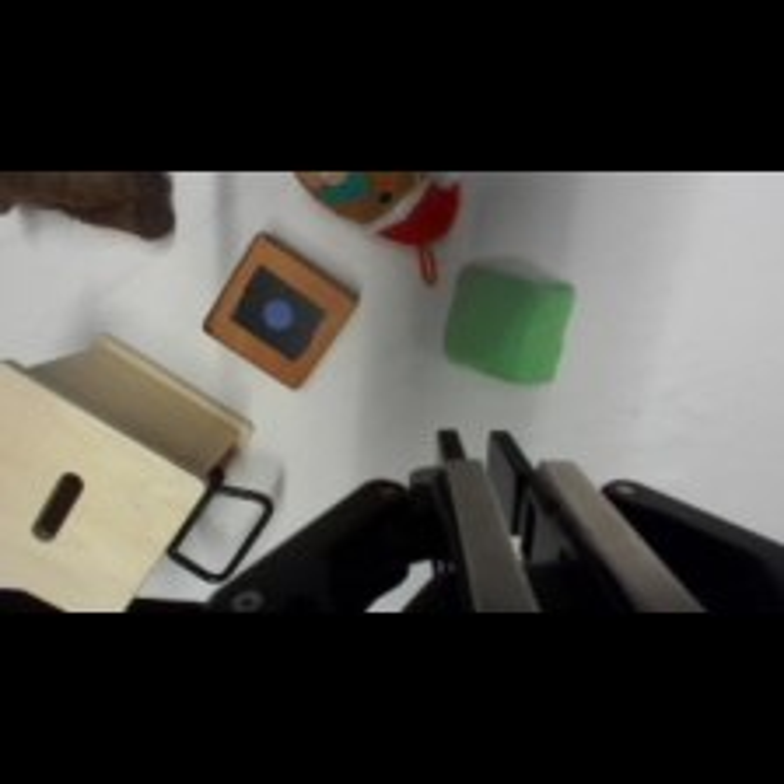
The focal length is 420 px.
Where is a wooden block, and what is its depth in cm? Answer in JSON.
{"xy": [274, 313], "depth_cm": 32.6}
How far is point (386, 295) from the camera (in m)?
0.359
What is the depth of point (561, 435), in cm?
39.7
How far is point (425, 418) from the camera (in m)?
0.390
